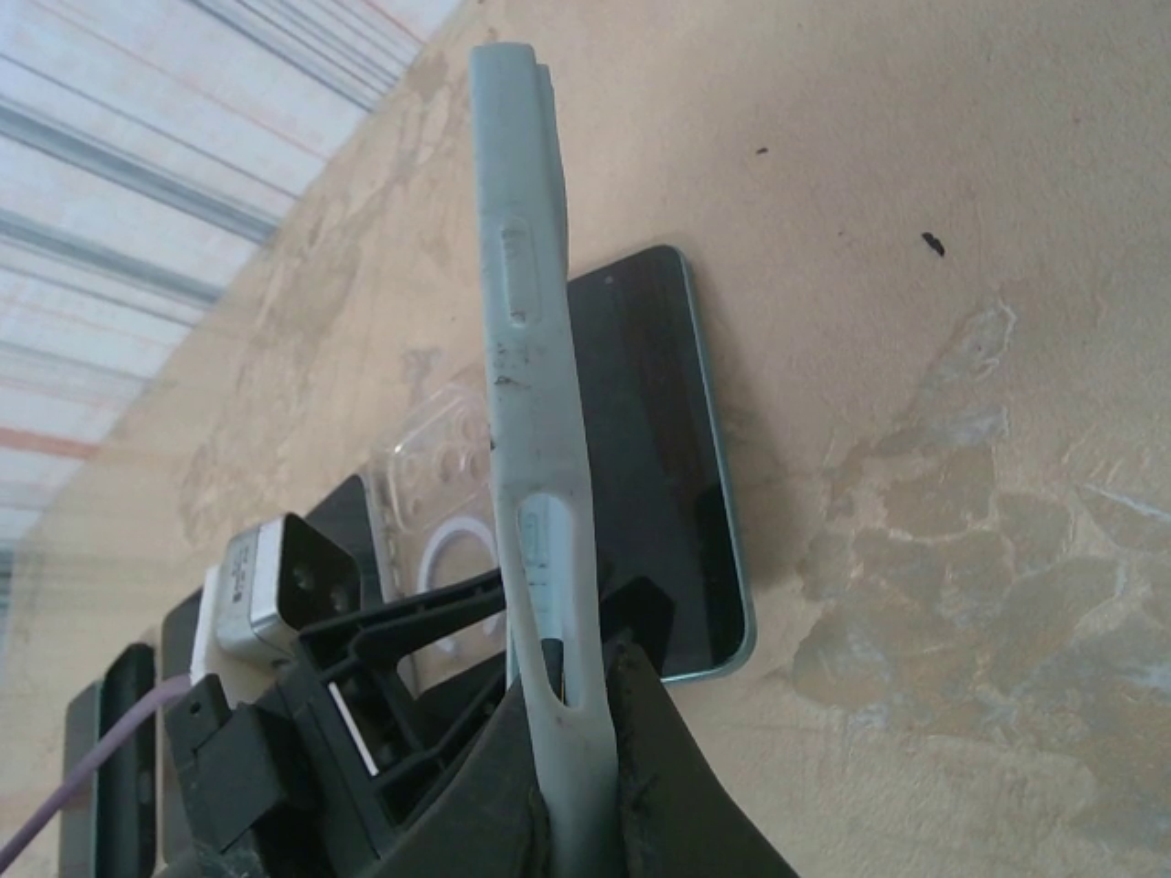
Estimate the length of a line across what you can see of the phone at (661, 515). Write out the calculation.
Actual span: about 14.4 cm
Endpoints: (615, 264), (691, 678)
Span in the image = sqrt((691 - 615)^2 + (678 - 264)^2) = 421 px
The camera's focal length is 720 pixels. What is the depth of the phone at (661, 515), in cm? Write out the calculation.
Distance = focal length * actual span / span in the image = 720 * 14.4 / 421 = 24.6 cm
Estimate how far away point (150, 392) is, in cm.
61.3
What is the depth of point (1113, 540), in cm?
15.9
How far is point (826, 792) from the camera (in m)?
0.19
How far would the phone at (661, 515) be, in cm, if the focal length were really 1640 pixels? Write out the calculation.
Distance = focal length * actual span / span in the image = 1640 * 14.4 / 421 = 56.1 cm
